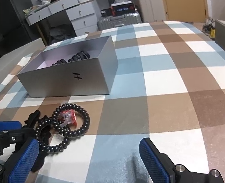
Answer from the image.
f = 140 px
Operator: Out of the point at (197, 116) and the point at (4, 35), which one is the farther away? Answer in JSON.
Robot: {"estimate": "point at (4, 35)"}
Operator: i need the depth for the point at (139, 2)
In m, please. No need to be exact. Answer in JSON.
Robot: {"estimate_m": 1.34}
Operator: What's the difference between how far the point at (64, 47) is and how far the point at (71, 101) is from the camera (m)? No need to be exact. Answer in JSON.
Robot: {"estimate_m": 0.05}
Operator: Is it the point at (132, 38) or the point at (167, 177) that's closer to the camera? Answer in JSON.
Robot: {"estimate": "point at (167, 177)"}
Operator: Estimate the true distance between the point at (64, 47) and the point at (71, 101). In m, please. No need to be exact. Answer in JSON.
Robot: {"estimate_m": 0.13}
